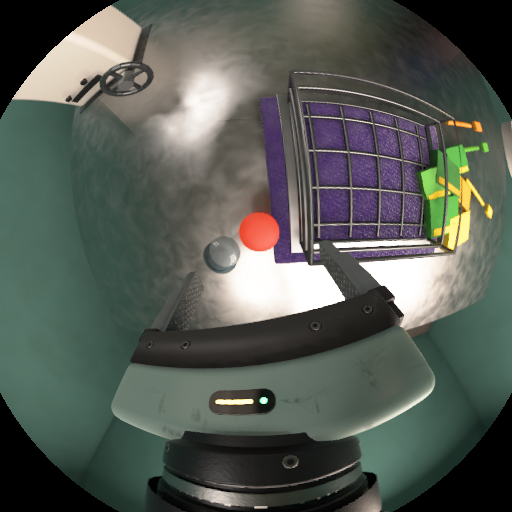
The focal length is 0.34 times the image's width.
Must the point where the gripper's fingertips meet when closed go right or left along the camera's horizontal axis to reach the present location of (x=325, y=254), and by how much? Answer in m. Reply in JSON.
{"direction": "right", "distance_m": 0.052}

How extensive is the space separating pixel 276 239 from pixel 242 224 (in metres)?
0.063

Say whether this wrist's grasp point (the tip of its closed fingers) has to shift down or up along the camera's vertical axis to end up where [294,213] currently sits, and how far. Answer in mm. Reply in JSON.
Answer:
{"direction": "up", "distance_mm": 94}

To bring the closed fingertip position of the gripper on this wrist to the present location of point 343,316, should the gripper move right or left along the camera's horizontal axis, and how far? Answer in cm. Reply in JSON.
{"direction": "right", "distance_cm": 2.9}

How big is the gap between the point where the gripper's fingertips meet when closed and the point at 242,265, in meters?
0.259

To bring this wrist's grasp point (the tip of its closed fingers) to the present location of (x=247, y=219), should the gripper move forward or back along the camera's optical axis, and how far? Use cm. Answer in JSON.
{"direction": "forward", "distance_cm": 13.5}

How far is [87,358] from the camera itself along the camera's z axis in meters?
0.899

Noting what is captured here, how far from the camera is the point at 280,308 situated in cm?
44.3

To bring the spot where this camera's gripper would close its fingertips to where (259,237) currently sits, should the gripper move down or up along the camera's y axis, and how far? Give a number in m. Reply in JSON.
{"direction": "up", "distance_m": 0.040}

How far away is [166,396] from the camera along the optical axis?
3.8 cm

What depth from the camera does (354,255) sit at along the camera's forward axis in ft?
1.153

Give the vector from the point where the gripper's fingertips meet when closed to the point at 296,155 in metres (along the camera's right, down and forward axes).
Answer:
(0.075, -0.199, 0.134)

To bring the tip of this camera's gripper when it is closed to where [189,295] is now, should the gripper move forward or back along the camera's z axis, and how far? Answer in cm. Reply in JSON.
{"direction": "back", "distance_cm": 2.3}

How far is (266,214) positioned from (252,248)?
6.4 centimetres

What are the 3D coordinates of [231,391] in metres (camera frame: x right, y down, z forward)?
(-0.007, 0.038, 0.039)

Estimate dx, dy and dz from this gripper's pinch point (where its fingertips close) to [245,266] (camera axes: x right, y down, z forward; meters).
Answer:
(-0.026, 0.015, 0.257)

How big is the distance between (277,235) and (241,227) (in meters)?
0.063

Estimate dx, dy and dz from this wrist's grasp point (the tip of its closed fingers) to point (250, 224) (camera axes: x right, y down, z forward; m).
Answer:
(-0.011, -0.062, 0.135)

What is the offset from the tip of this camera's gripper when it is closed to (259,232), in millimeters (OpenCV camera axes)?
(4, -49, 138)

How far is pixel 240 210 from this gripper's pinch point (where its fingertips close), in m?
0.238
